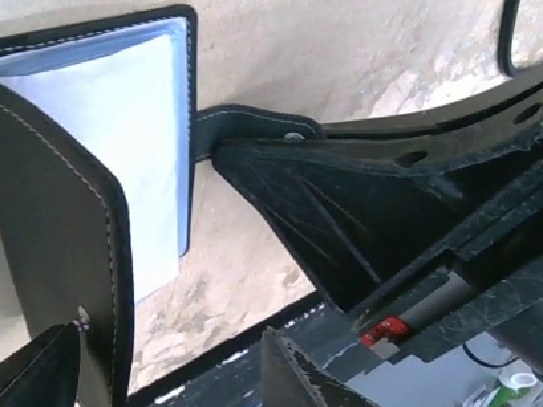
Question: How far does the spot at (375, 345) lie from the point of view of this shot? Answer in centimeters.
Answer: 19.7 cm.

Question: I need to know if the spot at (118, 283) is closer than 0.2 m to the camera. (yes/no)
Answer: Yes.

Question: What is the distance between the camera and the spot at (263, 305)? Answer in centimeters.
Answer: 32.2 cm.

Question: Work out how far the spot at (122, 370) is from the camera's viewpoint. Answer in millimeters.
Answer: 130 mm.

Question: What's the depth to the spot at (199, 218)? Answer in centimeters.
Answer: 24.4 cm.

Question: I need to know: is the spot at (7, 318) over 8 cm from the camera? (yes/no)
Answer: Yes.

